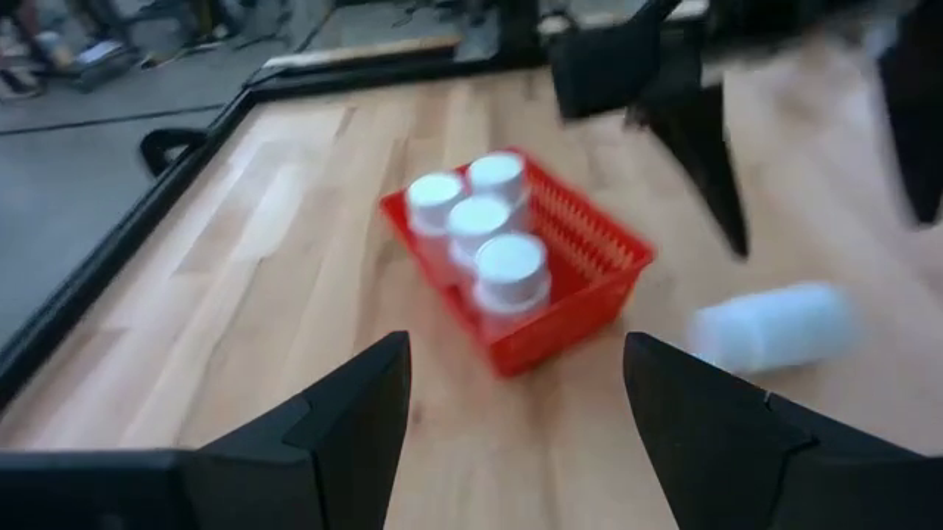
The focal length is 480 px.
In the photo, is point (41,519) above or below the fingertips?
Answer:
Point (41,519) appears below the fingertips in the photo.
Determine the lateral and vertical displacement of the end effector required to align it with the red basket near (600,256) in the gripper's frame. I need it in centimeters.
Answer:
It's 6.7 centimeters right and 3.9 centimeters down in the gripper's frame.
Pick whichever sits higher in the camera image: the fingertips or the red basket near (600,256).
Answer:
The red basket near (600,256) is higher in the camera image.
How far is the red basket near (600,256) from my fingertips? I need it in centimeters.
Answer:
My estimate: 20.1 centimeters.
